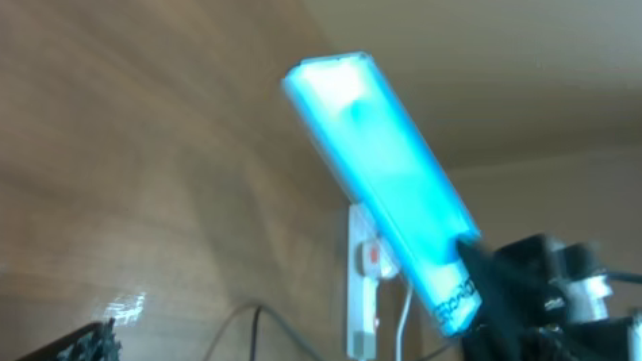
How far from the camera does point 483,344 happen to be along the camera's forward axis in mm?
221

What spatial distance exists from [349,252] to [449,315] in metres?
0.393

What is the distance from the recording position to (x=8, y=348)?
201 millimetres

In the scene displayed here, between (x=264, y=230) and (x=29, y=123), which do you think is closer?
(x=29, y=123)

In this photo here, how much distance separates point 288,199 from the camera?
460 mm

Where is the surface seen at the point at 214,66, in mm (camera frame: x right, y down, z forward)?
(-90, -96, 375)

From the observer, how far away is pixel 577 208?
87.4 cm

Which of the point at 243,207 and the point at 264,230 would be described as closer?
the point at 243,207

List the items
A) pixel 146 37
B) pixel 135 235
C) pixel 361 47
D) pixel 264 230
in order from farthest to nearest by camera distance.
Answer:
pixel 361 47 → pixel 264 230 → pixel 146 37 → pixel 135 235

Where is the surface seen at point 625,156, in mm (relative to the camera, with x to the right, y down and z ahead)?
(617, -49, 871)

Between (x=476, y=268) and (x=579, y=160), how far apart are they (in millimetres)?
826

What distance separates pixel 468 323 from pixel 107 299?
199 mm

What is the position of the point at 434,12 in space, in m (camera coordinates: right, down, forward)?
(0.145, -0.214, 0.561)

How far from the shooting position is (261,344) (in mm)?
382

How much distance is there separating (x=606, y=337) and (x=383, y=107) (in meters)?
0.168

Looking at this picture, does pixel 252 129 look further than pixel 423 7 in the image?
No

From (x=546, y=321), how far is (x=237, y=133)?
28.1 centimetres

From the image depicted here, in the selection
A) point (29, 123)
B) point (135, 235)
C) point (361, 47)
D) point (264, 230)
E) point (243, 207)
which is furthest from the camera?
point (361, 47)

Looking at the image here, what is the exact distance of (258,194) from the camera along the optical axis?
41.0cm

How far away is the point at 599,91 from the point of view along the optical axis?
2.336 feet

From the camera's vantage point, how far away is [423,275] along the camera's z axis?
19.8 centimetres

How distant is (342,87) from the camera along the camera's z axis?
224 millimetres

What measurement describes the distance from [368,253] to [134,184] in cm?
35.1
